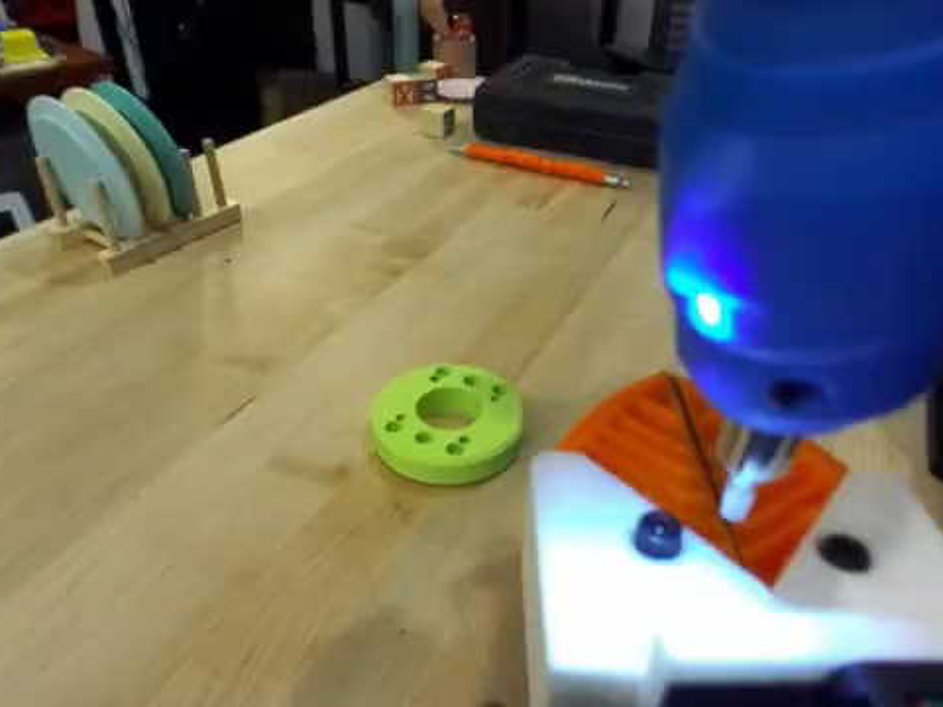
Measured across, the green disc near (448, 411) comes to 3.3in.
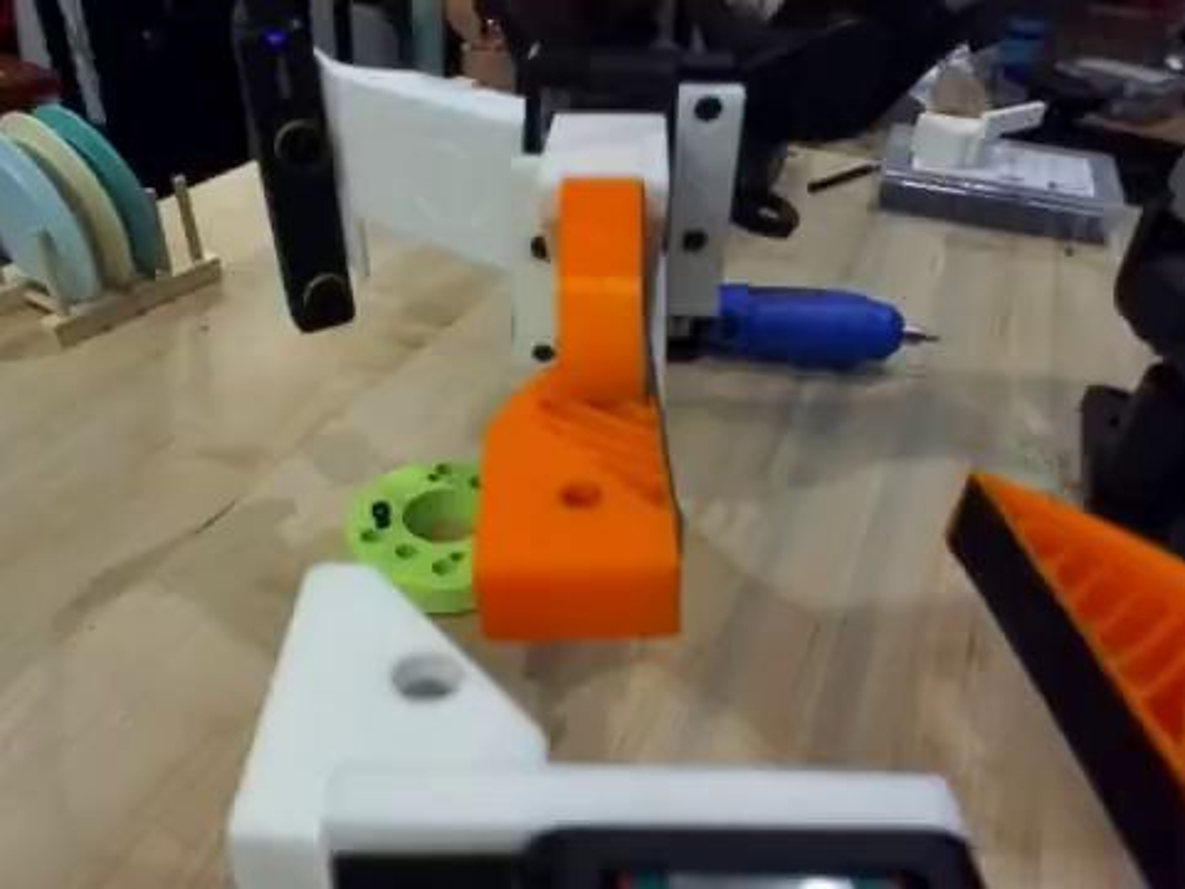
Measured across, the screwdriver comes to 1.8in.
